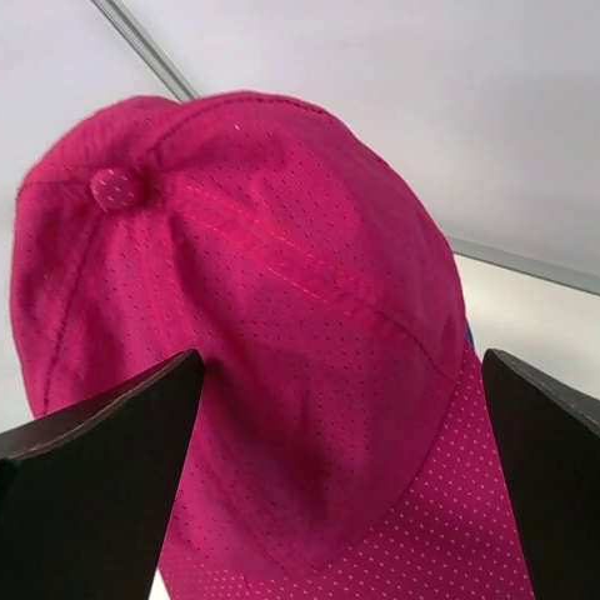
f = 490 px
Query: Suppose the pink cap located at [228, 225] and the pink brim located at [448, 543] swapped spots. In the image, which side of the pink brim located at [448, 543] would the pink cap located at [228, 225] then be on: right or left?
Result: Right
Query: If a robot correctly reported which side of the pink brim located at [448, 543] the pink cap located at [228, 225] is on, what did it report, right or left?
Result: Left
